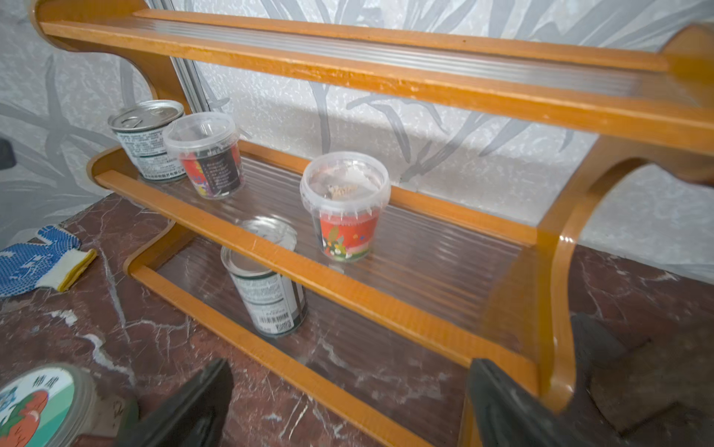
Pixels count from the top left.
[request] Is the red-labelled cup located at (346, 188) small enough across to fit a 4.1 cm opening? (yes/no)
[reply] no
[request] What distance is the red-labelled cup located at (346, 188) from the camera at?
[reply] 19.5 cm
